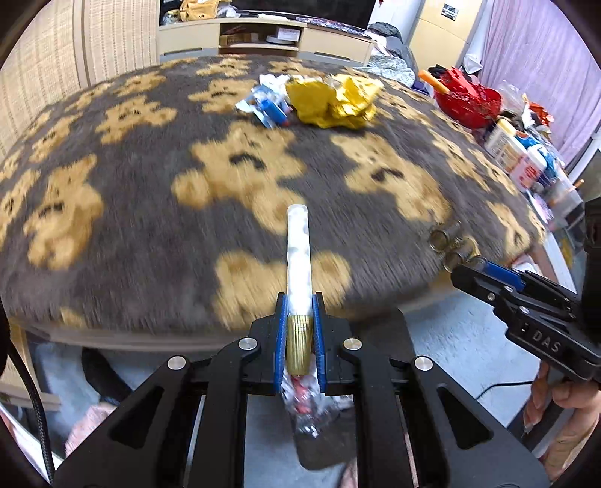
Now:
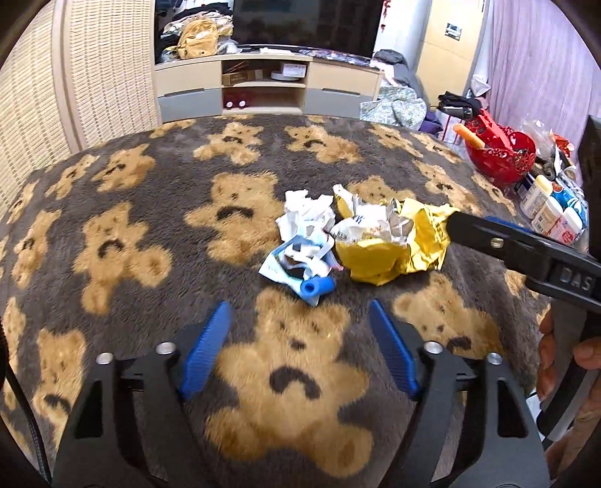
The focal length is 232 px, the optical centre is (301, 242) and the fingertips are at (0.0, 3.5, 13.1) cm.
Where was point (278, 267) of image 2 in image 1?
[248, 106]
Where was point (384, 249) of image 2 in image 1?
[316, 87]
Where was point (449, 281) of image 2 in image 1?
[384, 139]
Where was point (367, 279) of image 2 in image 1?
[310, 118]
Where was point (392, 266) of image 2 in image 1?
[326, 106]
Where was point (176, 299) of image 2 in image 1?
[175, 128]
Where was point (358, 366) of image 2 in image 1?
[298, 159]
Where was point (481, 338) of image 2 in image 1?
[417, 179]
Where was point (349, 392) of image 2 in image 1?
[289, 171]
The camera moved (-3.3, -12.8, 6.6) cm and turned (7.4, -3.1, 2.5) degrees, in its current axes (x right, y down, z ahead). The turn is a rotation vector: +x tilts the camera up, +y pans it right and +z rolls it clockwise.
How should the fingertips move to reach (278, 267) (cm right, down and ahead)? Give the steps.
In image 1: (248, 106)
Lens distortion: too large to triangulate
Depth ≈ 16.1 cm
Right of the camera = (x - centre x) * depth / focal length = (278 - 301) * 16.1 / 232 = -1.6 cm
Down from the camera = (y - centre y) * depth / focal length = (267 - 242) * 16.1 / 232 = 1.7 cm
Offset = (right, down, depth) - fingertips = (-1.6, 1.7, 16.1) - (0.0, 3.5, 13.1) = (-1.6, -1.8, 3.0) cm
Between the fingers? no
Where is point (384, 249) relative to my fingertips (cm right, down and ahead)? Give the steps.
In image 1: (316, 87)
Lens distortion: too large to triangulate
Depth ≈ 13.9 cm
Right of the camera ≈ 5.2 cm
Down from the camera ≈ 0.5 cm
Offset = (right, down, depth) - fingertips = (5.2, 0.5, 13.9) - (0.0, 3.5, 13.1) = (5.2, -3.0, 0.8) cm
Between the fingers? no
